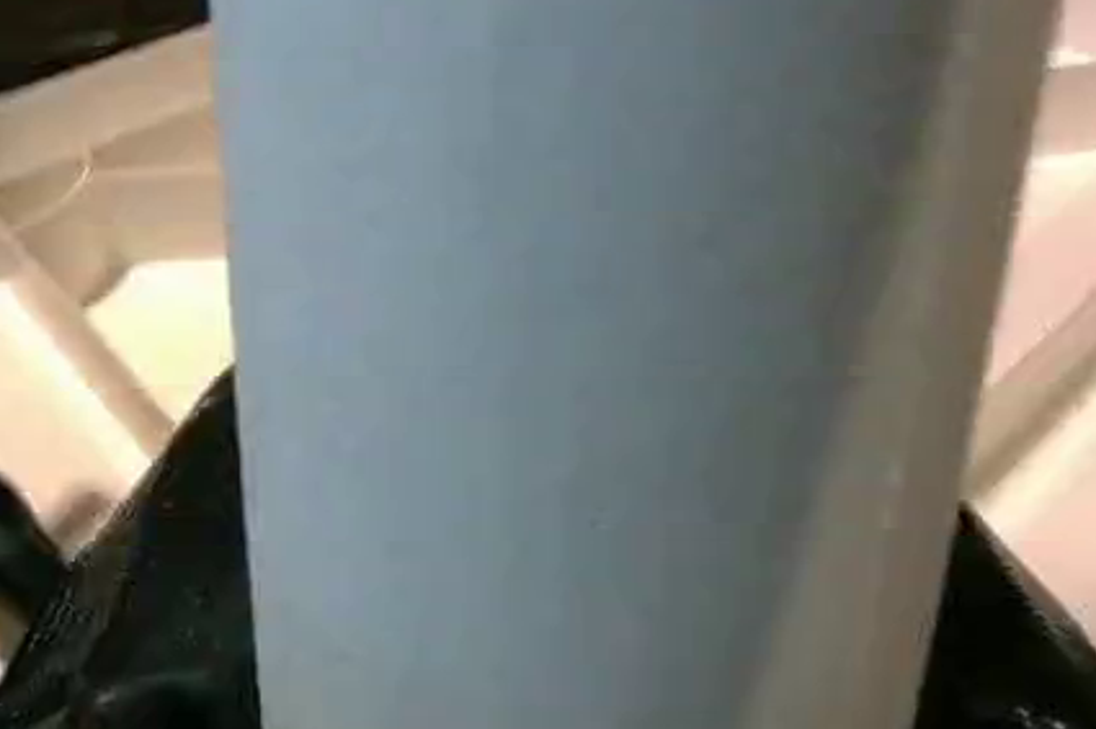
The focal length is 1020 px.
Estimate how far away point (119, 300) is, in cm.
36.3
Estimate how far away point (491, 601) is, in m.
0.057
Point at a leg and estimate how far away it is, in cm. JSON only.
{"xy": [576, 294], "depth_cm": 5.0}
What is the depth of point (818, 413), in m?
0.053
